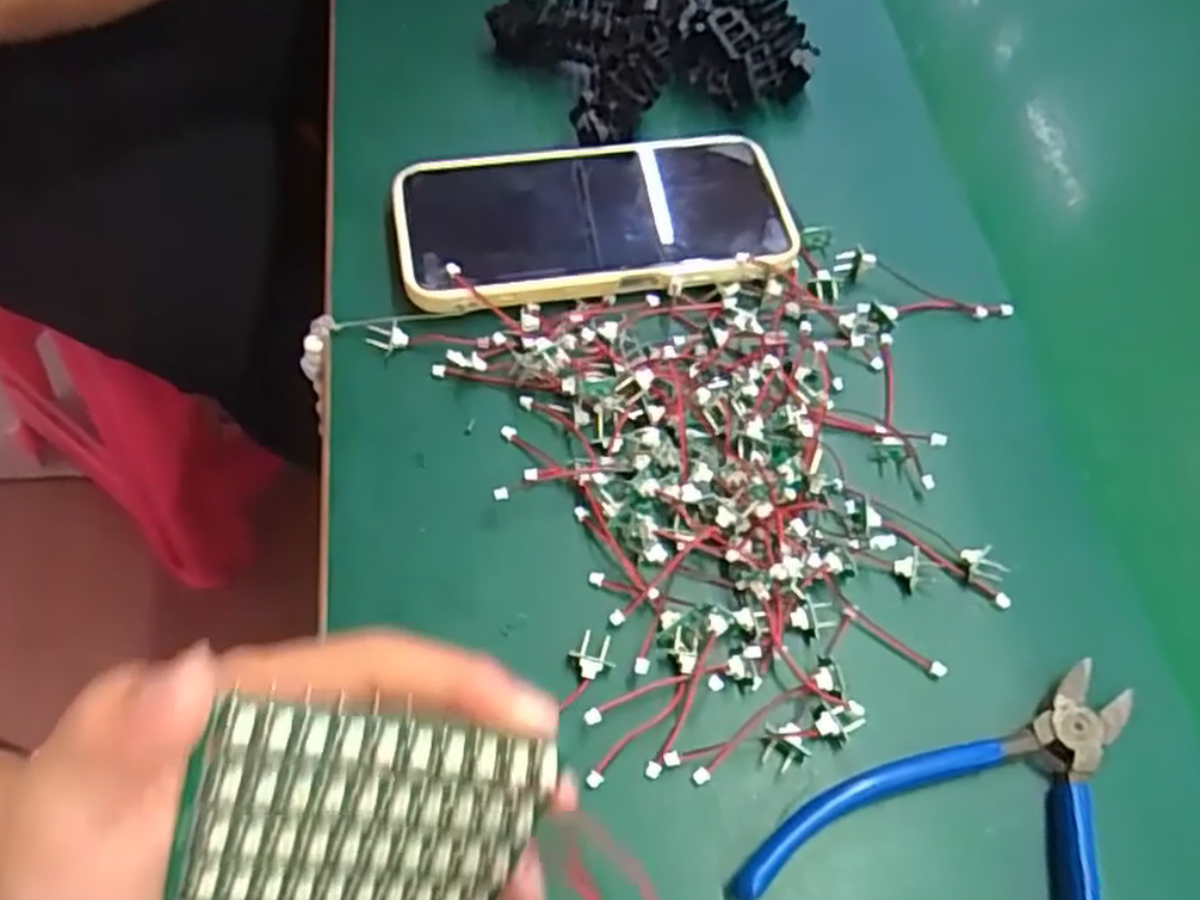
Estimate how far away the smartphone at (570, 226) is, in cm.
38.3
